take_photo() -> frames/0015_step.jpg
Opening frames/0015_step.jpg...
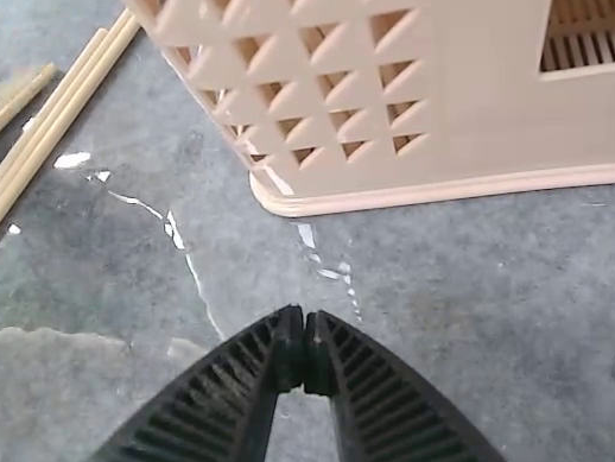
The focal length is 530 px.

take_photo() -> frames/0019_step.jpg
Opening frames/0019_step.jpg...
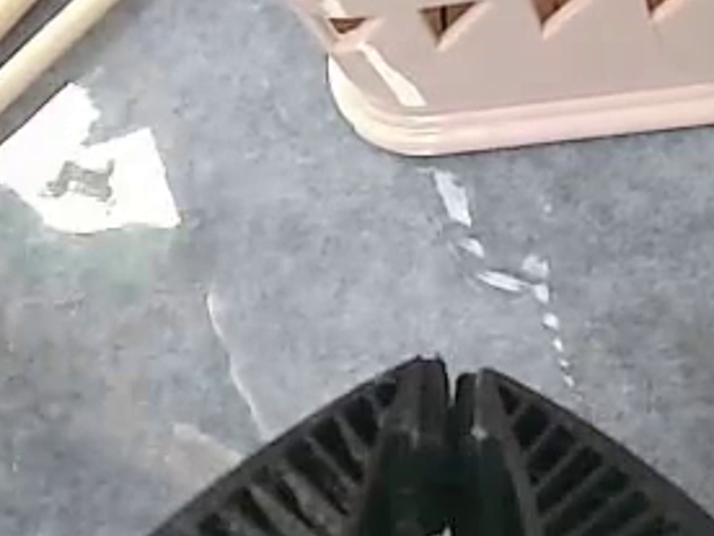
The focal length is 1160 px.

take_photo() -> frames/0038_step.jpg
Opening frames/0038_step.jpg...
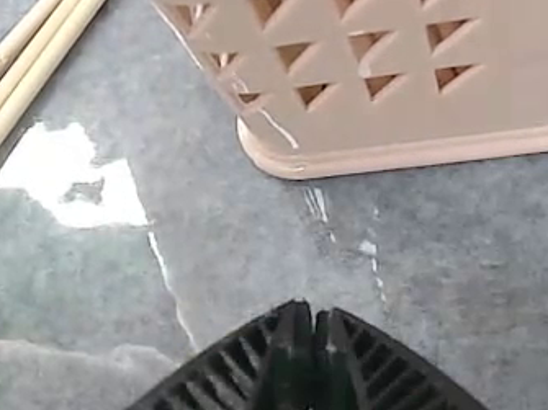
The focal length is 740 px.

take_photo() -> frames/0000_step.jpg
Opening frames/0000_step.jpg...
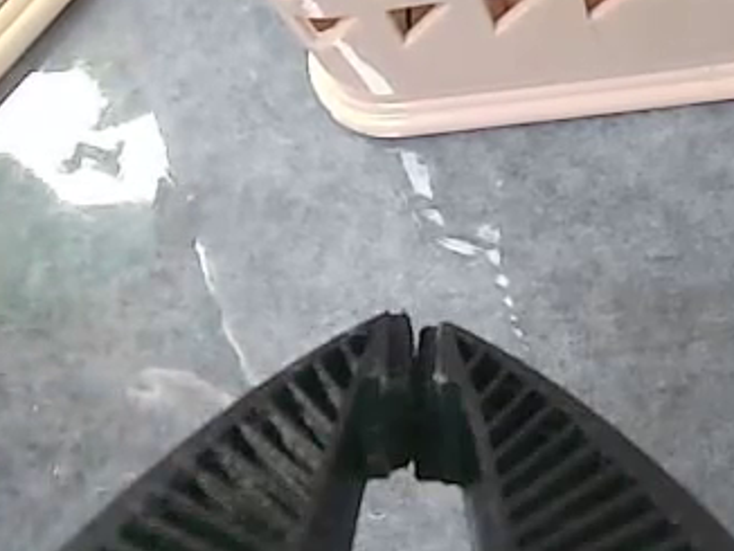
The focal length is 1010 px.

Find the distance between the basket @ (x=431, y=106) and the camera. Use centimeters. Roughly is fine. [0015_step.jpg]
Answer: 14 centimeters
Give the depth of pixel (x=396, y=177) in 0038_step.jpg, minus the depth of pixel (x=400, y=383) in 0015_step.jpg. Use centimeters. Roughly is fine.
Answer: 9 centimeters
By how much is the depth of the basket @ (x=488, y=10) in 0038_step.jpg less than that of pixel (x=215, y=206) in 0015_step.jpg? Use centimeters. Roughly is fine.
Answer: 8 centimeters
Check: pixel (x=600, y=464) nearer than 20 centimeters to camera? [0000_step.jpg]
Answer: yes
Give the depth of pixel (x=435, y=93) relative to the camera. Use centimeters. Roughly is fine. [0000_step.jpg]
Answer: 19 centimeters
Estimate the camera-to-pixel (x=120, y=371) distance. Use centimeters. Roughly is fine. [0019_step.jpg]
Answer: 20 centimeters
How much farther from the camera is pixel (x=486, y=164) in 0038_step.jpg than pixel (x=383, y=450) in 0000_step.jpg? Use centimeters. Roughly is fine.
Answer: 7 centimeters
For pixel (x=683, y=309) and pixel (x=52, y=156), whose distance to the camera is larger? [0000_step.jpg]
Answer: pixel (x=52, y=156)
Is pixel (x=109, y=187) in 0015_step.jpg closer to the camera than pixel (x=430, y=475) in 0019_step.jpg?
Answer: no
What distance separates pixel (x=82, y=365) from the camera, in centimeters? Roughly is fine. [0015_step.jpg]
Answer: 20 centimeters
